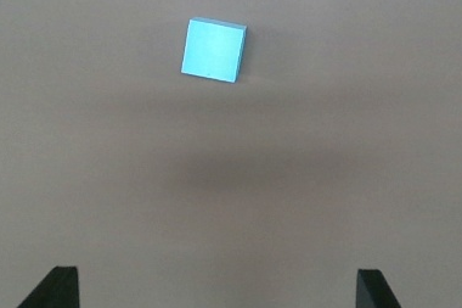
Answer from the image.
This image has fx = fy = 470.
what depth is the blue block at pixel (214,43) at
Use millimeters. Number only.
520
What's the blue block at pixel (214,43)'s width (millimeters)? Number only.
62
